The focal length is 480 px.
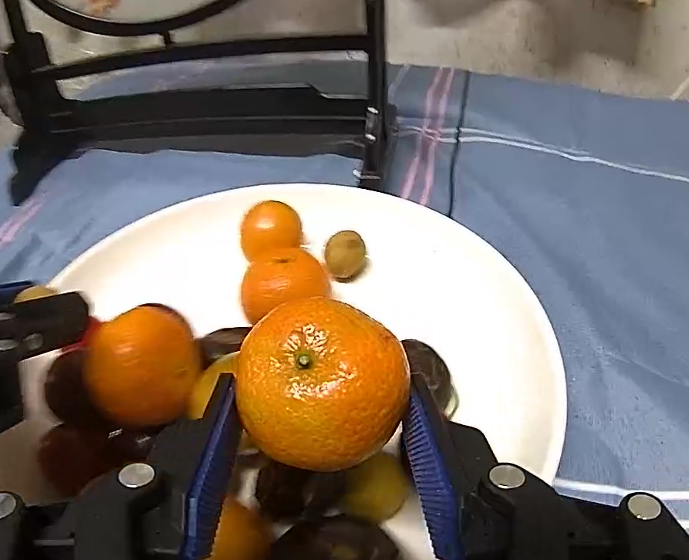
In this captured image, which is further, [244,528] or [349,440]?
[244,528]

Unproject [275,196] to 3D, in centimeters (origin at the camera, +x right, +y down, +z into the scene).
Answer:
(-4.1, -5.0, 28.0)

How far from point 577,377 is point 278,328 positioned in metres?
0.163

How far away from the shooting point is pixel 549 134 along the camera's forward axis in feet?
1.295

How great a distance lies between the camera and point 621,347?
21.5 centimetres

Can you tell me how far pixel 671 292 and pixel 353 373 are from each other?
0.245 metres

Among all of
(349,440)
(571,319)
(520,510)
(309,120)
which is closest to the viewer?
(520,510)

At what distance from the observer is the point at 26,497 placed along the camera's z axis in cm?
14.3

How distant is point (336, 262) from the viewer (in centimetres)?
24.7

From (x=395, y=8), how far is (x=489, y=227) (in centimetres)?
78.2

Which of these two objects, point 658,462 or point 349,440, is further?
point 658,462

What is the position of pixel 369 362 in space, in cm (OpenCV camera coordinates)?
(0.6, 1.8, 10.2)

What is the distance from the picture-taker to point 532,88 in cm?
47.7

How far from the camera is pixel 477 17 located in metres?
0.844

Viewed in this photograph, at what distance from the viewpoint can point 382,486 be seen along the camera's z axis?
14.8 cm

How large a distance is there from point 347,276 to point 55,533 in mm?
202

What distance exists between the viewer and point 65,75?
35.7cm

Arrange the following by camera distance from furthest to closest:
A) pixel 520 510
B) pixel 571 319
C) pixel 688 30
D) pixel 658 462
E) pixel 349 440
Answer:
pixel 688 30
pixel 571 319
pixel 658 462
pixel 349 440
pixel 520 510

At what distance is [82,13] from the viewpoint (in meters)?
0.302

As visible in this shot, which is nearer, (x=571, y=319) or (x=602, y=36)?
(x=571, y=319)

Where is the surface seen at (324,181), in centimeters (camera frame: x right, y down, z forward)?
(-1.5, -7.4, 35.2)

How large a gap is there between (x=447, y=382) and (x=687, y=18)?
3.361ft

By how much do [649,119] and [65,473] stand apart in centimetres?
57.5
